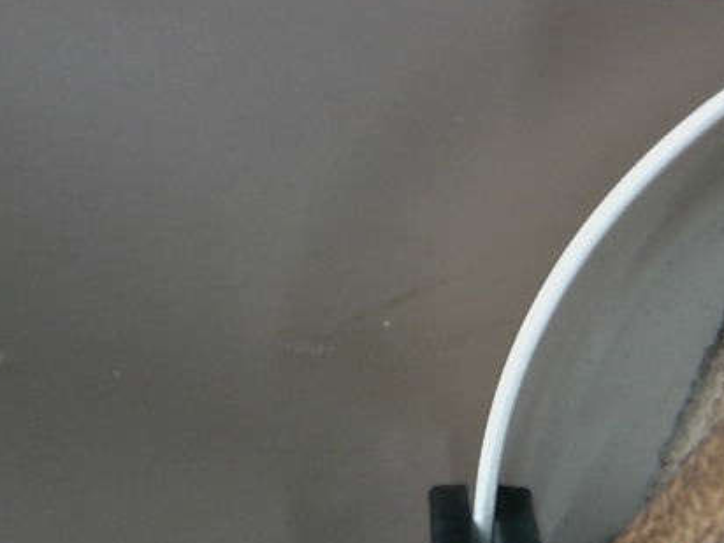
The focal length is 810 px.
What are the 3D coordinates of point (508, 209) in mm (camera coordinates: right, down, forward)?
(28, -12, 152)

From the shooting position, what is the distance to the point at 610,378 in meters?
0.154

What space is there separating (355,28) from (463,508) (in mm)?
87

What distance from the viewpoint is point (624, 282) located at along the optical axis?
14.7 cm

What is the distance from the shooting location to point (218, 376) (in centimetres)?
16.0

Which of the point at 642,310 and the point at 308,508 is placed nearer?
the point at 642,310

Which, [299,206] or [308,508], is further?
[308,508]

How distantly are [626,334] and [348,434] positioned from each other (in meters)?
0.058

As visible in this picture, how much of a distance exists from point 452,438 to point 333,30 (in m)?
0.084

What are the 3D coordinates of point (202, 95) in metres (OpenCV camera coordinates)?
(-0.027, -0.031, 0.143)

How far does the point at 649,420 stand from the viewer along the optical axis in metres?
0.157

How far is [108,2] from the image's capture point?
0.137 meters

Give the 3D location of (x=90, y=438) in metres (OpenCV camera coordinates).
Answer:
(-0.053, 0.032, 0.163)

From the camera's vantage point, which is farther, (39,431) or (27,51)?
(39,431)

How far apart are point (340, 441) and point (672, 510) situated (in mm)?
65

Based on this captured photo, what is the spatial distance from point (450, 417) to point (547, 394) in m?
0.022

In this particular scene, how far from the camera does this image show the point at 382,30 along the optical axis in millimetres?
140

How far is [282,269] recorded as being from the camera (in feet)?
0.504

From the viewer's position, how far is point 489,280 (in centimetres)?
15.6

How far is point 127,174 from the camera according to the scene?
14.7 centimetres

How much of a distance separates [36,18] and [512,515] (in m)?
0.117
